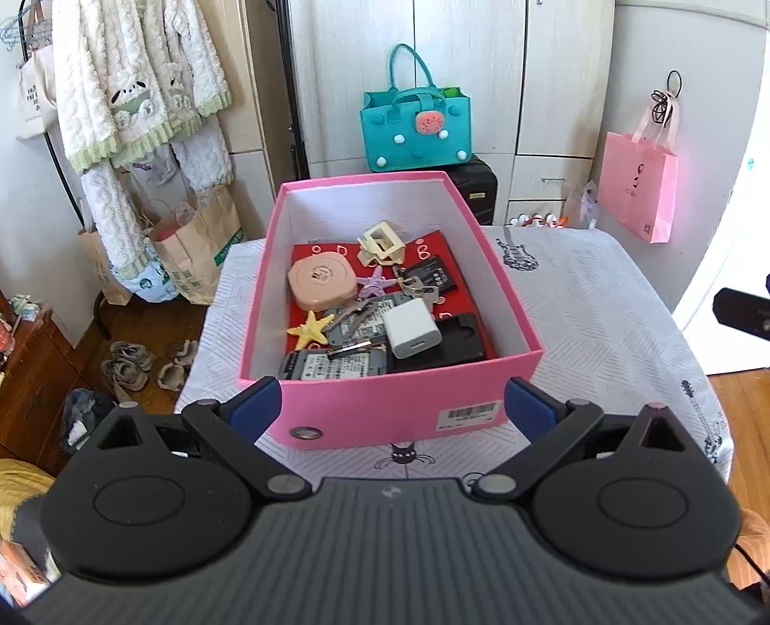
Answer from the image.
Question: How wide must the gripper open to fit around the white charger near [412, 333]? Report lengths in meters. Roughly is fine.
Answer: 0.04

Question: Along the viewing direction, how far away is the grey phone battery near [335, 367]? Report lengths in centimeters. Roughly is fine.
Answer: 33

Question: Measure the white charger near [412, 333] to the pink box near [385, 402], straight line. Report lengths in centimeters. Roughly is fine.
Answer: 9

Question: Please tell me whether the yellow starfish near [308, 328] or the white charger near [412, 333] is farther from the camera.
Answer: yellow starfish

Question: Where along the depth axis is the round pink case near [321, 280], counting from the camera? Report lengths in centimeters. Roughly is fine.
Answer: 39

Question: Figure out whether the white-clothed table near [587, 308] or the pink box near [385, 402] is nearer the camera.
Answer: pink box

